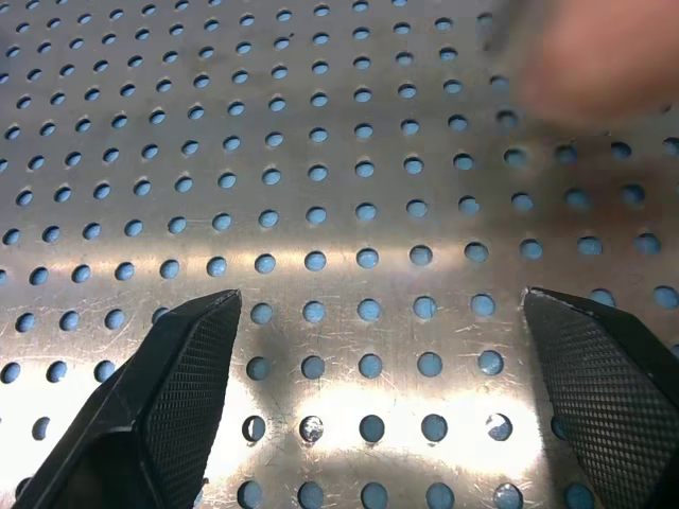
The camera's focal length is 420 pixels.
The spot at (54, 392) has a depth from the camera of 123 mm.
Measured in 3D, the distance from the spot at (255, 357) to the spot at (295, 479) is 34 mm.
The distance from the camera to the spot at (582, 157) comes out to 133 mm.
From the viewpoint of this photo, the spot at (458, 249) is 126 mm away.
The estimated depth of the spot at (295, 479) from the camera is 107 mm.
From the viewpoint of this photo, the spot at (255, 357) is 121 mm away.
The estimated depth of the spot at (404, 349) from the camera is 116 mm.
